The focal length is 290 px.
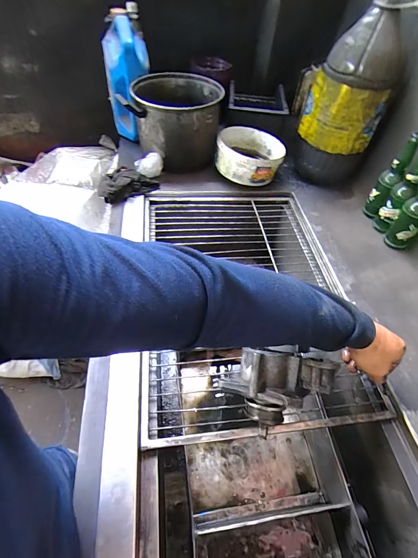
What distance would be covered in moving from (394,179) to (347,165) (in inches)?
6.43

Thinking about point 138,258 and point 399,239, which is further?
point 399,239

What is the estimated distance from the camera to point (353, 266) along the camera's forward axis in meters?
0.683

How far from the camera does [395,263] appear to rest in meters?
0.688

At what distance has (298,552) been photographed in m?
0.510

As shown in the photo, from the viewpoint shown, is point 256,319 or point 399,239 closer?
point 256,319

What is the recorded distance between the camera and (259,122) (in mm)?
941

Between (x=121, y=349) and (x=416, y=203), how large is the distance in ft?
2.332

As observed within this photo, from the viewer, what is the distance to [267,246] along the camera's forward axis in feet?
2.453

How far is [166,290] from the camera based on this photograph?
0.234 meters

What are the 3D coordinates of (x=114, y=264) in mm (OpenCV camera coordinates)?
(-69, -11, 211)

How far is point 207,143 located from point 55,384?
4.032ft

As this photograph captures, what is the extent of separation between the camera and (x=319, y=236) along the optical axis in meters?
0.762

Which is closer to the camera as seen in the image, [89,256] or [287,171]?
[89,256]

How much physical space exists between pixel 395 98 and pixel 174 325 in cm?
85.6

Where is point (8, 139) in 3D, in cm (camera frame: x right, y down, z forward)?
(-87.8, -60.6, 125.9)

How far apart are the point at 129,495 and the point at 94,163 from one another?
114.7 cm

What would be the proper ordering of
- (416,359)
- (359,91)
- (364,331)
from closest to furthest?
(364,331) < (416,359) < (359,91)

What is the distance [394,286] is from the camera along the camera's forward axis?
0.645m

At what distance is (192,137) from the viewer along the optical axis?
0.806 m

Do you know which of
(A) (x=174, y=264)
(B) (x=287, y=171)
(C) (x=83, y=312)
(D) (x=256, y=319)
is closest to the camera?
(C) (x=83, y=312)

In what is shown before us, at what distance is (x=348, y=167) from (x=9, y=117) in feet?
4.370

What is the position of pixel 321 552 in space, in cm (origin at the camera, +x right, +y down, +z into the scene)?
(19.9, 48.3, 51.1)
